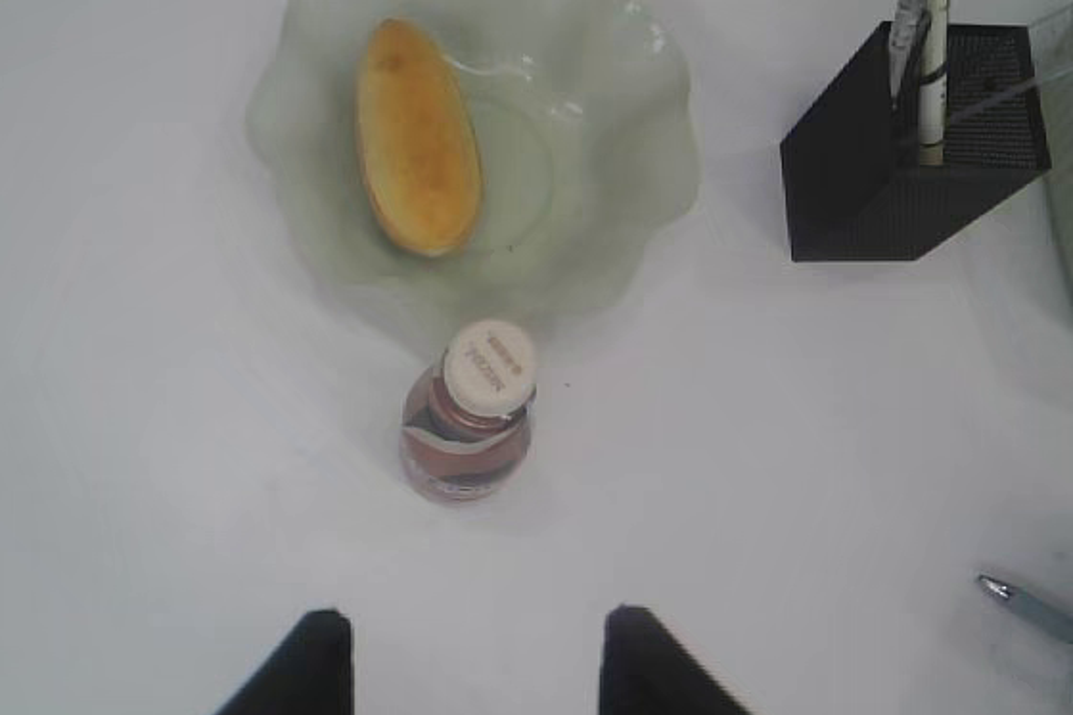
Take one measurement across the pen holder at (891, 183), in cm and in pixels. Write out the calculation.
Physical size: about 12.8 cm
Edge pixels: (782, 141), (1045, 141)
Size in pixels = 1045 - 782 = 263 px
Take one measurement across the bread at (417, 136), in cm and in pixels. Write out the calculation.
Physical size: about 5.5 cm
Edge pixels: (358, 150), (470, 125)
Size in pixels = sqrt((470 - 358)^2 + (150 - 125)^2) = 115 px
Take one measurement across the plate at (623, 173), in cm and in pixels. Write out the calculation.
Physical size: about 20.6 cm
Edge pixels: (271, 179), (698, 179)
Size in pixels = 698 - 271 = 427 px
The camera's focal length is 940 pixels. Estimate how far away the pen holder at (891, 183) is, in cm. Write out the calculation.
Depth = focal length * physical size / size in pixels = 940 * 12.8 / 263 = 45.7 cm
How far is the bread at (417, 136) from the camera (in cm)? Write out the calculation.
Depth = focal length * physical size / size in pixels = 940 * 5.5 / 115 = 45.0 cm
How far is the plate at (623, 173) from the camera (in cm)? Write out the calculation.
Depth = focal length * physical size / size in pixels = 940 * 20.6 / 427 = 45.3 cm
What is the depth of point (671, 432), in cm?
48.8
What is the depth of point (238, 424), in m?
0.47
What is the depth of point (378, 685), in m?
0.45
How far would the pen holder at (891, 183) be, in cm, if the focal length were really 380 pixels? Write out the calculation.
Depth = focal length * physical size / size in pixels = 380 * 12.8 / 263 = 18.5 cm
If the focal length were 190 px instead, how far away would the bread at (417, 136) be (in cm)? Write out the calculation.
Depth = focal length * physical size / size in pixels = 190 * 5.5 / 115 = 9.1 cm
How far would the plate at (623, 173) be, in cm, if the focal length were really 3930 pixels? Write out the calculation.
Depth = focal length * physical size / size in pixels = 3930 * 20.6 / 427 = 189.6 cm
